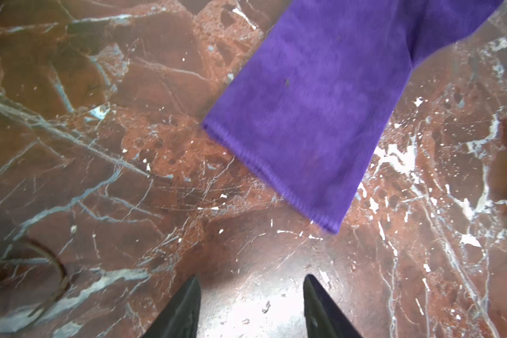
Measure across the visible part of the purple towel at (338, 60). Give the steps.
Actual span ≈ 15.0 cm
Opposite edges: (280, 19), (396, 102)
Apparent span = √((396 − 280)² + (102 − 19)²) = 143 px
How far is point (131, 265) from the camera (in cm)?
13.7
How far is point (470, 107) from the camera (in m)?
0.262
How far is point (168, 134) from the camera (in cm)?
15.8
